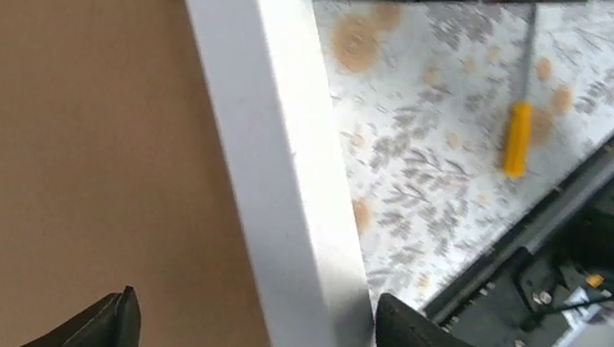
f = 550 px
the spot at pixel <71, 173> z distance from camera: 0.167 m
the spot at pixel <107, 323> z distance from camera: 0.116 m
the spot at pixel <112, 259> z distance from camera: 0.168 m
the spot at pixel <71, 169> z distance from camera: 0.166 m
